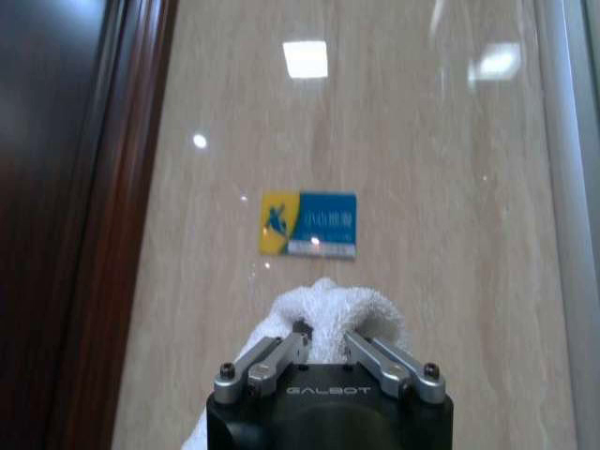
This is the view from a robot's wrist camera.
Query: Distance between the towel at [328, 304] and the sign at [307, 225] please
Reply in plain English.
Result: Taking depth into account, the towel at [328, 304] and the sign at [307, 225] are 8.1 inches apart.
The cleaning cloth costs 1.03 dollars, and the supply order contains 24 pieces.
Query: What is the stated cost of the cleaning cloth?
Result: The cleaning cloth costs 1.03 dollars.
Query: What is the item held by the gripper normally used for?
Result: Drying or wiping things
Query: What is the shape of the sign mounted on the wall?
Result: The sign is rectangular.
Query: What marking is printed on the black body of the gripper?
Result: The word "GALBOT"
